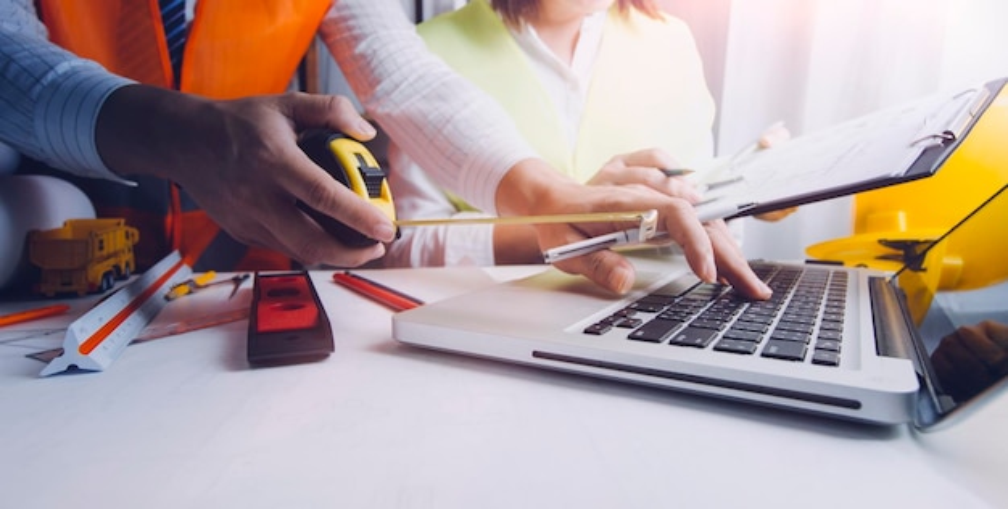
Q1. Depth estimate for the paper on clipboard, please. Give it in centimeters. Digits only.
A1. 53.0

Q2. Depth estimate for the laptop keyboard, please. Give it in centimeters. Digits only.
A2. 44.3

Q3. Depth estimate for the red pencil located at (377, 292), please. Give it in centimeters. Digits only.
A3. 61.9

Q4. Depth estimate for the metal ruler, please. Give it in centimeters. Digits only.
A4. 47.3

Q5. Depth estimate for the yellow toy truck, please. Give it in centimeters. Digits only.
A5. 62.8

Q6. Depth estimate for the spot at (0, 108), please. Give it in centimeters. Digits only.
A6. 57.2

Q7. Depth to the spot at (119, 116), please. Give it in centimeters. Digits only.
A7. 53.1

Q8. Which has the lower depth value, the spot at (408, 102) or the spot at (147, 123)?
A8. spot at (147, 123)

